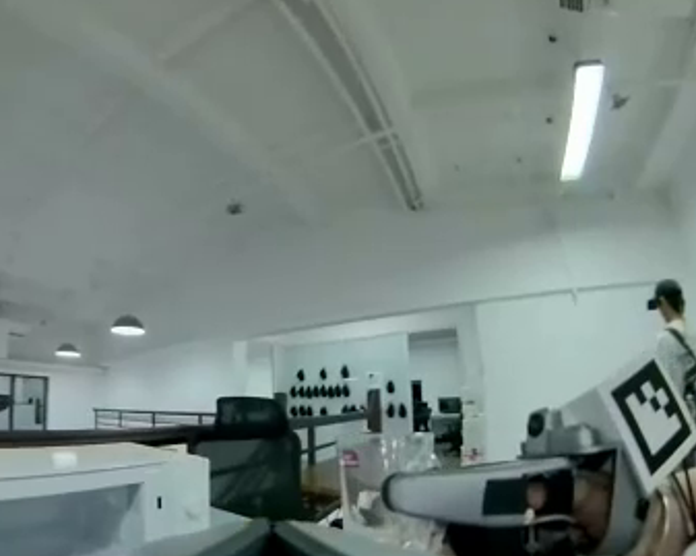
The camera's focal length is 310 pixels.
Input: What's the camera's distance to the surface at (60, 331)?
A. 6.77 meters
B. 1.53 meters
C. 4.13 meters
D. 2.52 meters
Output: C. 4.13 meters
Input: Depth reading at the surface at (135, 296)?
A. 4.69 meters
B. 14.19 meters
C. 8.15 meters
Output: A. 4.69 meters
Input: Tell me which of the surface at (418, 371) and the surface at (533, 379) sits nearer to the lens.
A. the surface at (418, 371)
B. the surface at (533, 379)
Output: B. the surface at (533, 379)
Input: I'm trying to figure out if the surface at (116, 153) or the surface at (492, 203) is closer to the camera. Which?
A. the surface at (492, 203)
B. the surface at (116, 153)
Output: B. the surface at (116, 153)
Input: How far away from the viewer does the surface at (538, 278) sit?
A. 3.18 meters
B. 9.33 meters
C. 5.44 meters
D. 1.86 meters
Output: A. 3.18 meters
